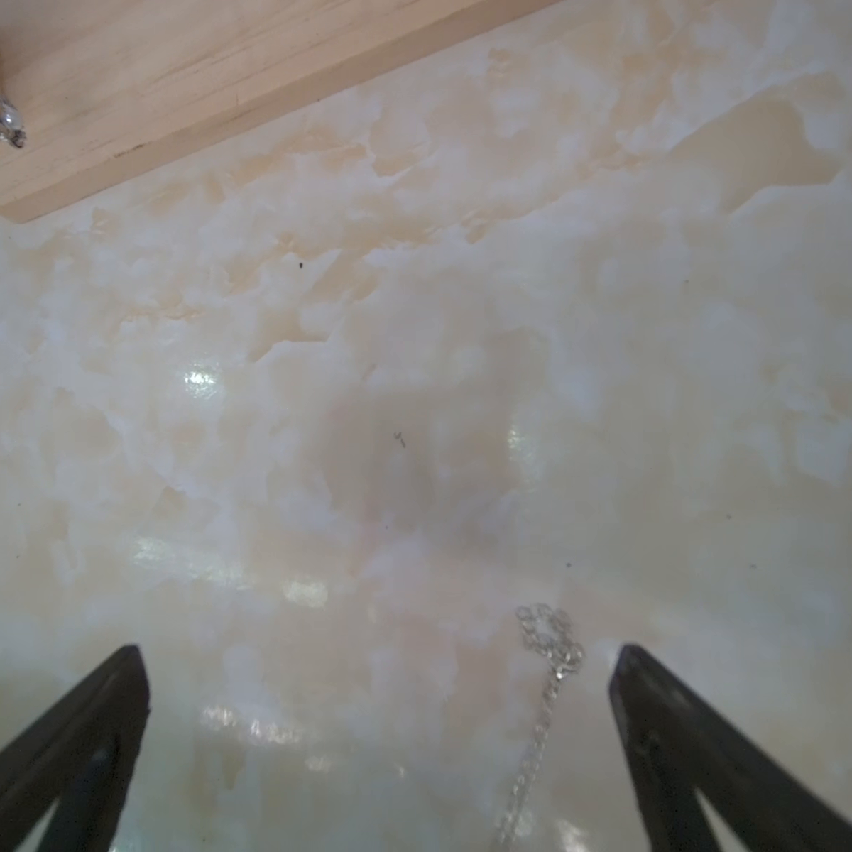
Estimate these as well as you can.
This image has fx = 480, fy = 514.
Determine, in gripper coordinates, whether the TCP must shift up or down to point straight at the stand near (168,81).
Up
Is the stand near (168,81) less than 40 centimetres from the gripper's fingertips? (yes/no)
Yes
